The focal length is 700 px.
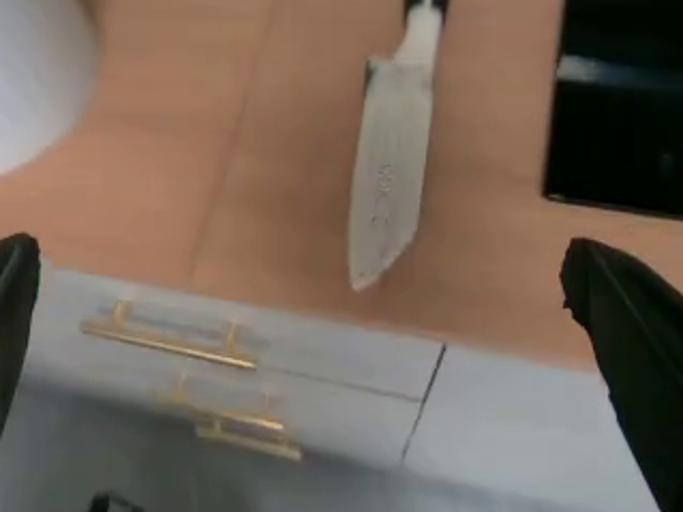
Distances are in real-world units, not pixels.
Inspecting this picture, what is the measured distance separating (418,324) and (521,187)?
0.100 meters

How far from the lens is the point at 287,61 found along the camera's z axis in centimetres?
44.7

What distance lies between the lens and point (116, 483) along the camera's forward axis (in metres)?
1.108

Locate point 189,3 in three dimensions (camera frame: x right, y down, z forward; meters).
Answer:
(-0.105, -0.173, 0.469)

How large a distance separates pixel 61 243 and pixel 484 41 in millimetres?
288

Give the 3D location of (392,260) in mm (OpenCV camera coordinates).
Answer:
(27, 3, 391)

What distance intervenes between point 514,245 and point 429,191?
2.19 inches

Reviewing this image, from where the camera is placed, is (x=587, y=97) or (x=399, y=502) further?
(x=399, y=502)

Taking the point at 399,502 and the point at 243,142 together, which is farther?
the point at 399,502

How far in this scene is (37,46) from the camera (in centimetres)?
39.2

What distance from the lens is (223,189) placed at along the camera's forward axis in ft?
1.350

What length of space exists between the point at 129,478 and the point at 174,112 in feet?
2.795

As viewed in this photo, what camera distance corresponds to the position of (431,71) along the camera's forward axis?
43.1cm

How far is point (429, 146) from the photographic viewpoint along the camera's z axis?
1.377 feet

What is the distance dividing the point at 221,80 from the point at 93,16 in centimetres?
11.1

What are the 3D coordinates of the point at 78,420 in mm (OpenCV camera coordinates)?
(-451, 282, 1139)

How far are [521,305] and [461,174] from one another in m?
0.083

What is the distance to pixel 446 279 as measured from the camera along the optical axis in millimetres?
388

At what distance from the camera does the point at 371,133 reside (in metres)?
0.410

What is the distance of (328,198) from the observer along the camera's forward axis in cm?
40.8

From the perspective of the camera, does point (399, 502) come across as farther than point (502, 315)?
Yes
